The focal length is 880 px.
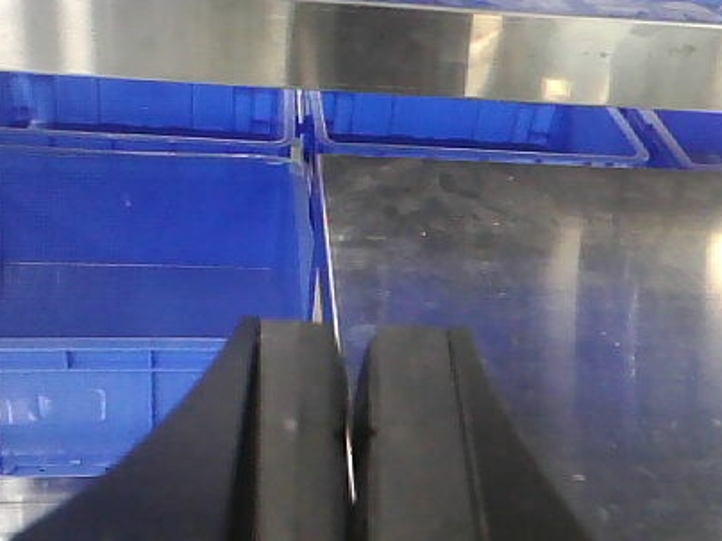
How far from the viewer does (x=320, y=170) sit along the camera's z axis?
53.7 cm

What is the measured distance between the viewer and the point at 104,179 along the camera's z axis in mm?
972

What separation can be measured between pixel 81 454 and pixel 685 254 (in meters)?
0.544

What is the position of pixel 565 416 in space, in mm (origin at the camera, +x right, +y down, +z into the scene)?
(87, 62, 391)

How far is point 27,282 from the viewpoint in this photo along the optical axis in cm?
100.1

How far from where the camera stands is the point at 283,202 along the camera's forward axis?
1.013 m

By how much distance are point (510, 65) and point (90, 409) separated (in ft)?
1.534

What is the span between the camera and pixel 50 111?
4.030ft

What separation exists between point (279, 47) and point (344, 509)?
438 mm

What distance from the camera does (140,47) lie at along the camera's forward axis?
0.492 m

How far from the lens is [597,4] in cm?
53.5

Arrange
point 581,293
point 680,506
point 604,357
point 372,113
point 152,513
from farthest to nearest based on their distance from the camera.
point 372,113, point 581,293, point 604,357, point 680,506, point 152,513

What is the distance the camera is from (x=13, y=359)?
0.718 meters

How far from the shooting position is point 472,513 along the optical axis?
85 millimetres

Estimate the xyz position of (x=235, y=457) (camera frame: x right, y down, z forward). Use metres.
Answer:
(-0.012, 0.018, 0.088)

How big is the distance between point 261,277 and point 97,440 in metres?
0.316

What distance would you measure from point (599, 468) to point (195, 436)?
30.7 cm

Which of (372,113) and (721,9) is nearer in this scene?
(721,9)

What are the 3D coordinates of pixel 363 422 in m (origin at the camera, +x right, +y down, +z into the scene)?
(0.000, 0.017, 0.102)

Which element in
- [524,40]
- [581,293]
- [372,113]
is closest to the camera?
[581,293]

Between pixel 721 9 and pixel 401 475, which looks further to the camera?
pixel 721 9

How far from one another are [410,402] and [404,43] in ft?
1.415

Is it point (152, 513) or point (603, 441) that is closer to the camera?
point (152, 513)
